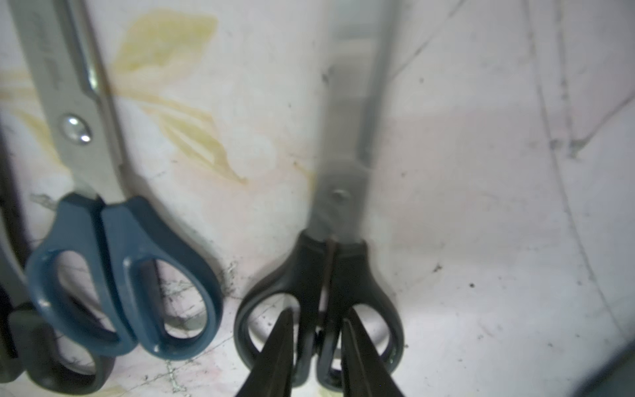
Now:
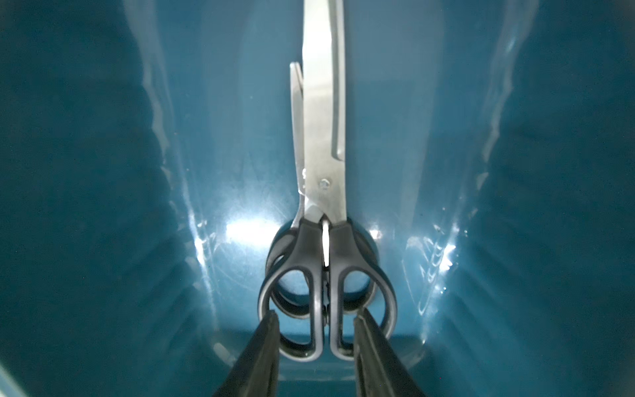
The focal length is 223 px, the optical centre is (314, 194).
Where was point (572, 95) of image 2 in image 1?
out of view
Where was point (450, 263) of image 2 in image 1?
out of view
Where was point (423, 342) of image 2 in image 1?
out of view
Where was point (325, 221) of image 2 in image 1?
moved
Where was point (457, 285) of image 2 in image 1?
out of view
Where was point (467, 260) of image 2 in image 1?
out of view
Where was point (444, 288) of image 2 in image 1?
out of view
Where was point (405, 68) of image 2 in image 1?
out of view
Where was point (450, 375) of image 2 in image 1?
out of view
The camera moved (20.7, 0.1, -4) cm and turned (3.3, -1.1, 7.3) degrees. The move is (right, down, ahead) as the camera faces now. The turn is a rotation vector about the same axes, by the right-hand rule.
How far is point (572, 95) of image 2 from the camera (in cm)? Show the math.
Match in image 1: out of view, so can't triangulate
Estimated depth: about 6.7 cm
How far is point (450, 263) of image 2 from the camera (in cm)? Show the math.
Match in image 1: out of view, so can't triangulate
Estimated depth: about 11.5 cm
